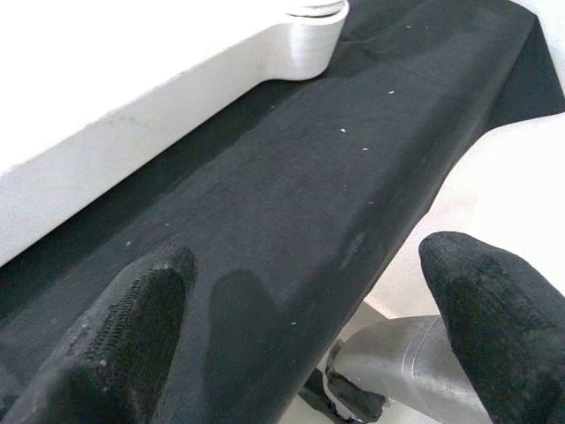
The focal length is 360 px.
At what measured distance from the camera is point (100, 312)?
68mm

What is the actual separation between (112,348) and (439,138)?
0.215 meters

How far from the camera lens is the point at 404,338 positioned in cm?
40.3

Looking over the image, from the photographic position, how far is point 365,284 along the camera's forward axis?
16.6 cm

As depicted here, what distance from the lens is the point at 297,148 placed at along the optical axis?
7.60 inches

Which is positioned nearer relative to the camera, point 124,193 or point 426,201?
point 124,193

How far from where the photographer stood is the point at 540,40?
33.7 centimetres

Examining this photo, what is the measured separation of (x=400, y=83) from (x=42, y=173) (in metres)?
0.208

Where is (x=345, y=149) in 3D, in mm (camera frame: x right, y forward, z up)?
(31, 198, 35)

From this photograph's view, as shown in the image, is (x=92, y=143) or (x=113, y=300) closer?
(x=113, y=300)

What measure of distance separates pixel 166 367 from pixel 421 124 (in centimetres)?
20.0

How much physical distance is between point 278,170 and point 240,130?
0.033 m

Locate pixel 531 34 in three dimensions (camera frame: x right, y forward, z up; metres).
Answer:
(0.220, 0.327, 0.162)

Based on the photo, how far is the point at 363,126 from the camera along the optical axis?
0.689 feet

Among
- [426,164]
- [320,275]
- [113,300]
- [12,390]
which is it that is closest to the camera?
[113,300]

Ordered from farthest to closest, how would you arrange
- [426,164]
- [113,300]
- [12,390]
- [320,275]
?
1. [426,164]
2. [320,275]
3. [12,390]
4. [113,300]

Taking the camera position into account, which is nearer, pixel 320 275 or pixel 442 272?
pixel 442 272

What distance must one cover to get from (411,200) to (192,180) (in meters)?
0.117

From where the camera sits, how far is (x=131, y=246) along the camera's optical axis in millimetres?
150

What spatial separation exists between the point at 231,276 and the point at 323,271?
0.040 meters

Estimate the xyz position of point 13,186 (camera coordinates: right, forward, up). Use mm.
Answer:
(-88, 114, 9)

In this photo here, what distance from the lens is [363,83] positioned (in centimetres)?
23.1

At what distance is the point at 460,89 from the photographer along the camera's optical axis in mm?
248
